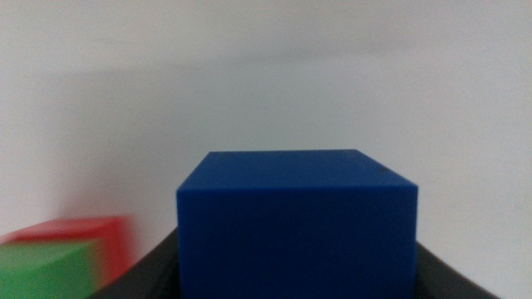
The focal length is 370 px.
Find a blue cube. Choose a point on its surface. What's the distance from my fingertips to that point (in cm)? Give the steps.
Where the fingertips would meet: pixel (283, 252), depth: about 11.9 cm
Blue cube: pixel (296, 219), depth: about 10.0 cm
Forward = object depth - fingertip depth = 10.0 - 11.9 = -1.9 cm
Right of the fingertips: about 0.2 cm
Down from the fingertips: about -1.4 cm
Straight-line distance = sqrt(forward^2 + right^2 + down^2) = sqrt((-1.9)^2 + 0.2^2 + (-1.4)^2) = 2.4 cm
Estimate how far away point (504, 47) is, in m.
0.26
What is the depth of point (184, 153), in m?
0.25
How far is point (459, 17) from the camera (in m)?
0.26
